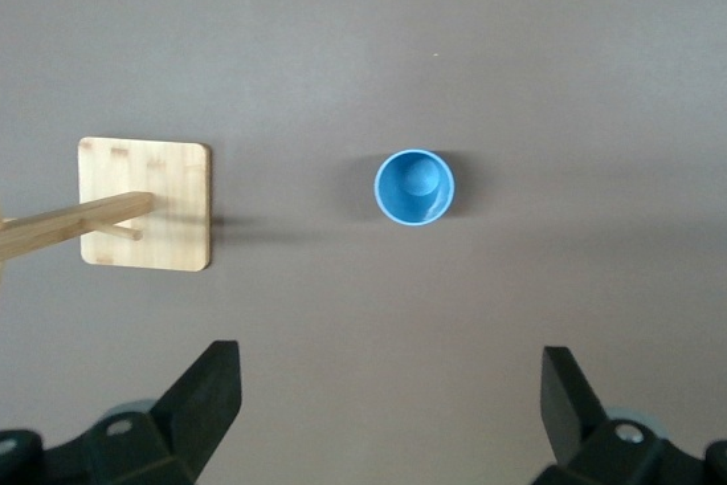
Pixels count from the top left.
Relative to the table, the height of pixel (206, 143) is 0 cm.
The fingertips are 46 cm off the table.
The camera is 61 cm above the table.
